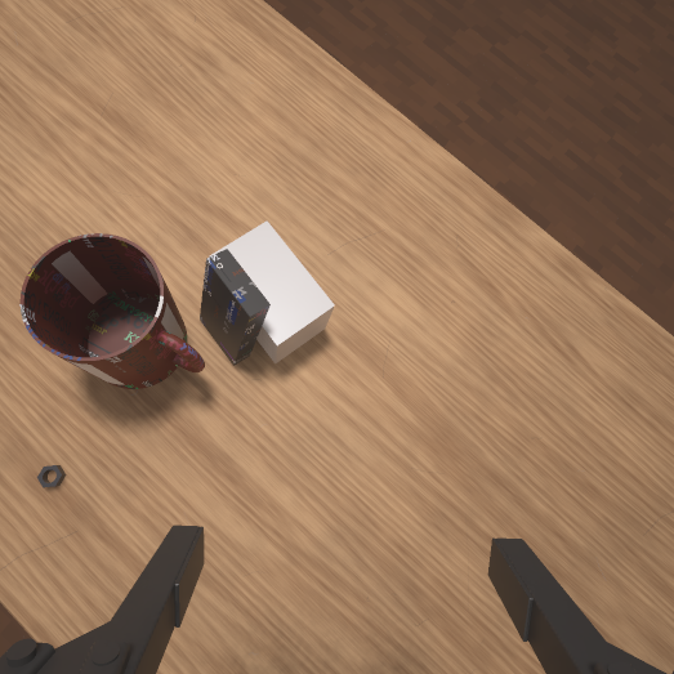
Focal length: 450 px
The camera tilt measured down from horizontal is 71°.
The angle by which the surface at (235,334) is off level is 78°.
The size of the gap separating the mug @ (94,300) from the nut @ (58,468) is 7.4 cm.
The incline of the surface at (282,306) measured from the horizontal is 0°.
